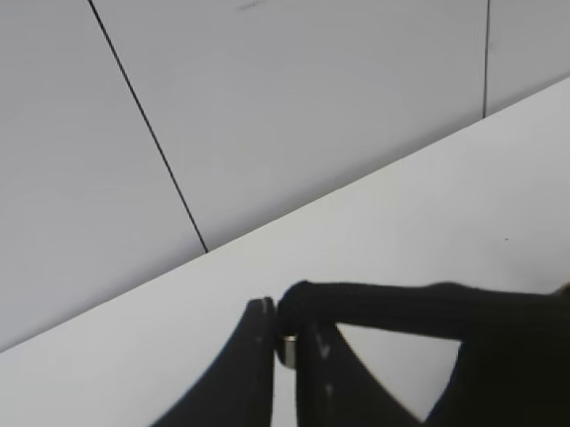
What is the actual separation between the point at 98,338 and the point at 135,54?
26.8cm

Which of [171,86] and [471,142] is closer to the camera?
[171,86]

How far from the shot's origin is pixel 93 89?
1.352 feet

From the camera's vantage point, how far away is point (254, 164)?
52.4 cm

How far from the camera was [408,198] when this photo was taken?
543 millimetres

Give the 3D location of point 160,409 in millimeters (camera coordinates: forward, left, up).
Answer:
(405, 103, -162)

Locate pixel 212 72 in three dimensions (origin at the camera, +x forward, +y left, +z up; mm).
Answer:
(452, 67, 131)

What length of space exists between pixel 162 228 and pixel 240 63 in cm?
18.9

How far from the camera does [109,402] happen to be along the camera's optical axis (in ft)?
1.377

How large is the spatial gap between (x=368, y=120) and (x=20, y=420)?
45.2 cm

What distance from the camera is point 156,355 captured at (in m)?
0.446

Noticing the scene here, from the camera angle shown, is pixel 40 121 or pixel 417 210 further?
pixel 417 210

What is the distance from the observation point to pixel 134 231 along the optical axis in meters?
0.502

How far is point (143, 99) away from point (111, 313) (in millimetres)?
217

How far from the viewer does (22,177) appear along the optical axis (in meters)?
0.431

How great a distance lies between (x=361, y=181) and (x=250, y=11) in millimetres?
237

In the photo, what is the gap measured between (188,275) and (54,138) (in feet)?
0.616

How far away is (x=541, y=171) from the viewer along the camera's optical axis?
0.538 m

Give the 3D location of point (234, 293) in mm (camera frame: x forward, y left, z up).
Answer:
(484, 50, -80)

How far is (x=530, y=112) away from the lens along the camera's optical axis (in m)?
0.624
